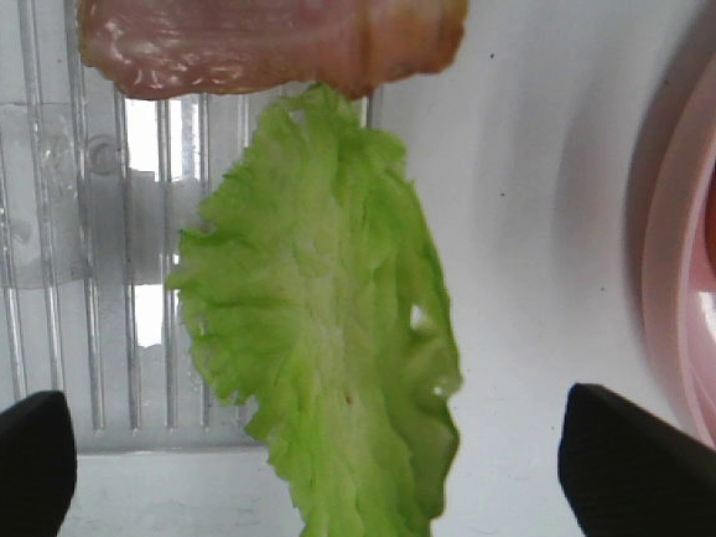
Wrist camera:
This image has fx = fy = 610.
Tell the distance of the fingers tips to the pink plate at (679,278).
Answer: 11.4 cm.
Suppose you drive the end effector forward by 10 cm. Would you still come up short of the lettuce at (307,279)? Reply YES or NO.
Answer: NO.
